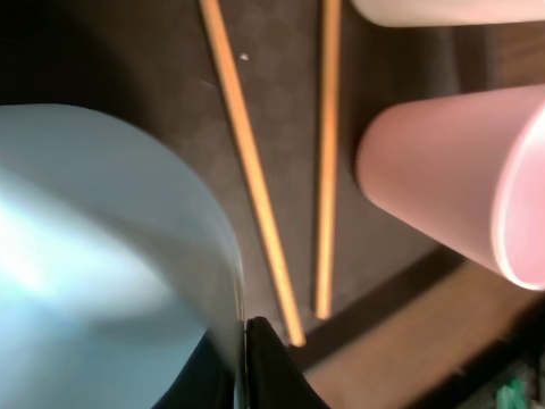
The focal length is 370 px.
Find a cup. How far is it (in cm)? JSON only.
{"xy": [477, 160], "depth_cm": 12.2}
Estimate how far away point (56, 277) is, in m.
0.136
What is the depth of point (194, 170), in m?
0.163
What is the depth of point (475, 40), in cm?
20.3
